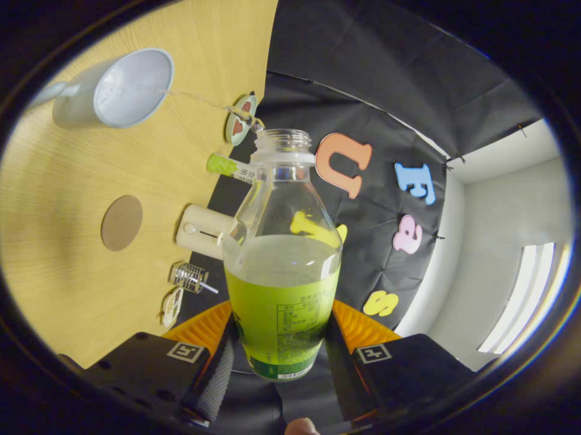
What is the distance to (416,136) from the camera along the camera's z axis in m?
0.955

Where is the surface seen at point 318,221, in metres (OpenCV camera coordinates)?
(0.013, 0.002, 0.094)

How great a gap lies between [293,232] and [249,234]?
0.82 inches

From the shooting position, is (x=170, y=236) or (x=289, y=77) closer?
(x=170, y=236)

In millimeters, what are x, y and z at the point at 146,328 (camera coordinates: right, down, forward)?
(-472, 419, 396)

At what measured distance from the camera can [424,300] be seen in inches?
45.61

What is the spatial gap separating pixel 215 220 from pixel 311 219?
1.591ft

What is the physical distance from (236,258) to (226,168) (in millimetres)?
534

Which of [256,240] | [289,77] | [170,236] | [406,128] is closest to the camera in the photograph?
[256,240]

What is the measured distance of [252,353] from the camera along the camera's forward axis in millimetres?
104

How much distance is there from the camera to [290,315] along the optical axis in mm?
87

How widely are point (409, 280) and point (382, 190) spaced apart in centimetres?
68.2

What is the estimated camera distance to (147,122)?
0.757 feet

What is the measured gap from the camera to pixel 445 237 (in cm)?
113.3

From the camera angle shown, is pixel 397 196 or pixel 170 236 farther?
pixel 397 196

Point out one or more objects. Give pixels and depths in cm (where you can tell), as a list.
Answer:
- round brown coaster (121, 222): 26.7 cm
- bottle (282, 265): 8.5 cm
- table (55, 181)
- white cup (124, 87)

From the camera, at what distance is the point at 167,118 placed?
286mm

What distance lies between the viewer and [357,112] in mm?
851
